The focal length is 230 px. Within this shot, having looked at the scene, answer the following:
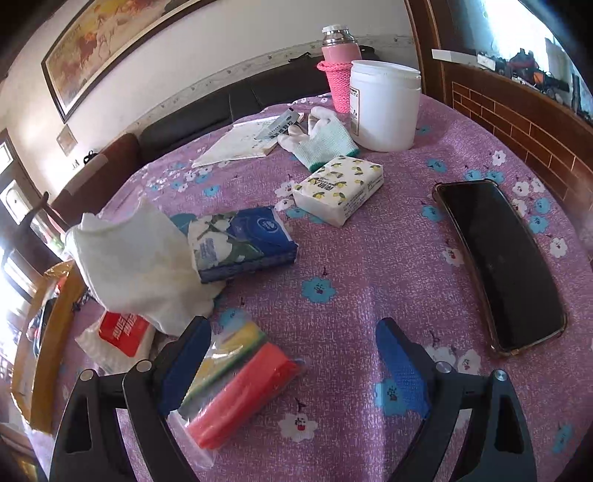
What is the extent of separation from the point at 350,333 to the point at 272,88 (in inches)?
55.61

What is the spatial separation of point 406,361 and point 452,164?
0.740 ft

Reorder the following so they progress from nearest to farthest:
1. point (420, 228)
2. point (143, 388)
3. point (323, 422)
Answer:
point (143, 388), point (323, 422), point (420, 228)

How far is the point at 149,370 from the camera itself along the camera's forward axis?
2.51 inches

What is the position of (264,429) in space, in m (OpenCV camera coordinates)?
(-0.016, 0.099, 0.101)

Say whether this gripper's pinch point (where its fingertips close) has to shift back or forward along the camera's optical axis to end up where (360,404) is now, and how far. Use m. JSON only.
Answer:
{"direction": "back", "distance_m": 0.031}

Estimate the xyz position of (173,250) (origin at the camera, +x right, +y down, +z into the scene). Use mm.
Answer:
(-92, -4, 160)

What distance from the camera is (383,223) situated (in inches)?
6.77

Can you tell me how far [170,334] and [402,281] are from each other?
0.162 m

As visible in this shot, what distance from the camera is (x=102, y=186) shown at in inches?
42.89

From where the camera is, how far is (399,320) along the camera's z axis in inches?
4.77

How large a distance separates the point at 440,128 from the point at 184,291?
0.334 metres

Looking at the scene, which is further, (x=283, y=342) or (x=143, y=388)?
(x=283, y=342)

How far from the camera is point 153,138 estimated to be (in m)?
1.256

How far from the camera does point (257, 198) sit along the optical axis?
9.64 inches

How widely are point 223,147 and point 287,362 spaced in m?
0.420

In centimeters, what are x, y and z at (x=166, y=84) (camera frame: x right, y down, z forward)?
(-93.6, -126.8, 112.7)

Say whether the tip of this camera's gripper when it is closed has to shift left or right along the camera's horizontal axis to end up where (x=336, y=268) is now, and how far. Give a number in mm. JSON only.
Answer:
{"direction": "right", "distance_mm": 30}

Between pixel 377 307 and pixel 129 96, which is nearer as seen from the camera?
pixel 377 307

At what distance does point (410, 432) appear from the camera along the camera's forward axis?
7.9cm

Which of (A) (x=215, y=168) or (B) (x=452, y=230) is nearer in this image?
(B) (x=452, y=230)

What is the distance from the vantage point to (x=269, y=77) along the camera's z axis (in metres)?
1.053

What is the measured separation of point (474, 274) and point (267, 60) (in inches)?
64.75

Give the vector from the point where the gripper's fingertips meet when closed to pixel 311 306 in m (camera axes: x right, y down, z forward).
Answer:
(0.011, -0.004, 0.017)

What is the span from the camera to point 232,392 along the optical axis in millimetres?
104

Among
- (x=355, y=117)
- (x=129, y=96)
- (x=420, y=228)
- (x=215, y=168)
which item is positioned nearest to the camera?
(x=420, y=228)

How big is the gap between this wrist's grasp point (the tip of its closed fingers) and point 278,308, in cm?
2.5
